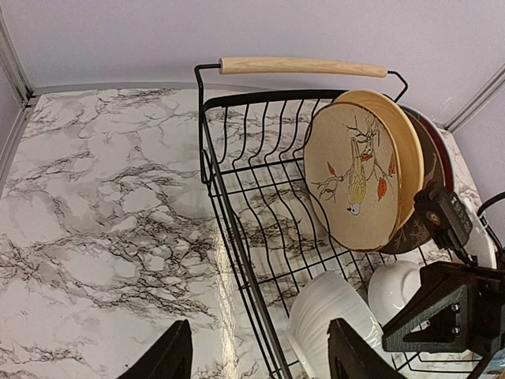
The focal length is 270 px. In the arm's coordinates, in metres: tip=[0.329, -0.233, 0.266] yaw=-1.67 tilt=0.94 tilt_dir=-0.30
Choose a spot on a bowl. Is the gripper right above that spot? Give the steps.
Bowl: at (328, 298)
Where the gripper would land: (210, 328)
Gap right in the image ≈ 0.081 m
Gap up in the image ≈ 0.023 m
Image right, in the arm's axes = (cos(yaw), sin(yaw)) = (cos(-1.67), sin(-1.67)) = (-0.099, -0.995)
Image up, in the arm's axes = (-sin(yaw), cos(yaw)) = (0.995, -0.099)
Move = gap right × image right + gap up × image up = 0.081 × (-0.099, -0.995) + 0.023 × (0.995, -0.099) = (0.015, -0.083) m
New position = tip + move = (0.329, -0.233) + (0.015, -0.083) = (0.344, -0.316) m
Distance to move = √(0.015² + (-0.083)²) = 0.084 m
Lined up (within 0.02 m)? 0.084 ≥ 0.02, so no
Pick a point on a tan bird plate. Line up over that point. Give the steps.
Tan bird plate: at (349, 150)
Where the gripper would land: (210, 328)
Gap right in the image ≈ 0.154 m
Gap up in the image ≈ 0.206 m
Image right, in the arm's axes = (cos(yaw), sin(yaw)) = (cos(-1.67), sin(-1.67)) = (-0.099, -0.995)
Image up, in the arm's axes = (-sin(yaw), cos(yaw)) = (0.995, -0.099)
Move = gap right × image right + gap up × image up = 0.154 × (-0.099, -0.995) + 0.206 × (0.995, -0.099) = (0.190, -0.174) m
New position = tip + move = (0.329, -0.233) + (0.190, -0.174) = (0.519, -0.407) m
Distance to move = √(0.190² + (-0.174)²) = 0.258 m
Lined up to begin with (within 0.02 m)? 0.258 ≥ 0.02, so no
